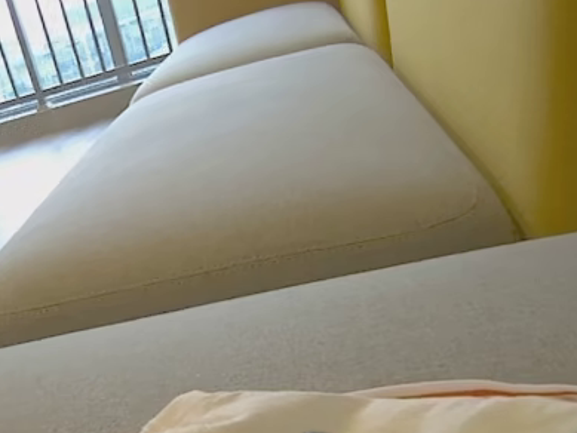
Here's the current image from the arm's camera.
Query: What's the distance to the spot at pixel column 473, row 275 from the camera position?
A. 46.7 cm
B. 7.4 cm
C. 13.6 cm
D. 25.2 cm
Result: A. 46.7 cm
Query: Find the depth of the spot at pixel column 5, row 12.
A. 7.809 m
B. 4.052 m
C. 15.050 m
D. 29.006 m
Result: B. 4.052 m
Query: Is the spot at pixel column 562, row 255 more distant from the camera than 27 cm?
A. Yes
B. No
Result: A. Yes
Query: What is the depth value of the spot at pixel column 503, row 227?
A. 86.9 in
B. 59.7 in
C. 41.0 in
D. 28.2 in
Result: D. 28.2 in
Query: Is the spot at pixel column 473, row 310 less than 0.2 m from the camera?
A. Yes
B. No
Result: B. No
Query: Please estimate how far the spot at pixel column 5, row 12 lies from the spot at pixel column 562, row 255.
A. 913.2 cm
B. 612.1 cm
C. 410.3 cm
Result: C. 410.3 cm
